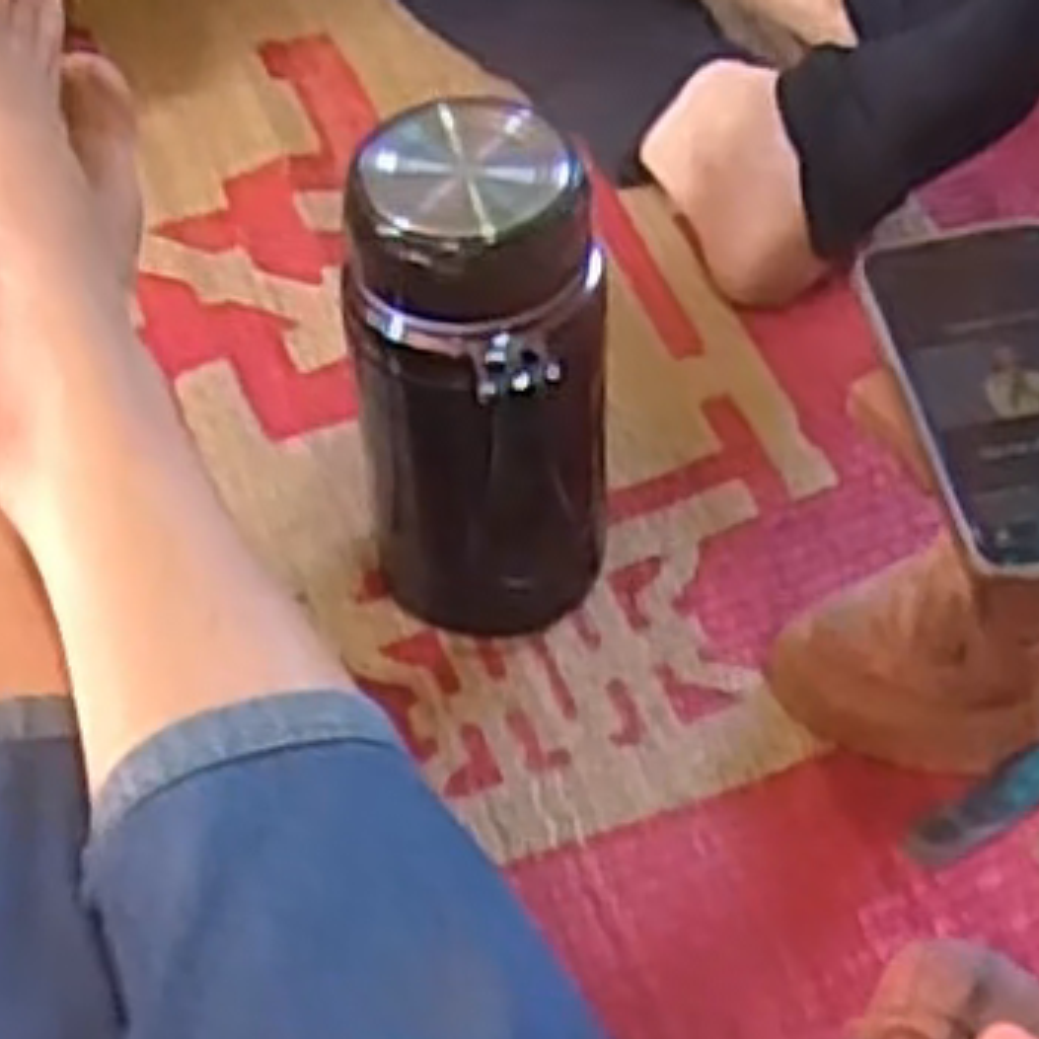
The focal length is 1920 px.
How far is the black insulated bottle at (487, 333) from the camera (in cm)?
73.0
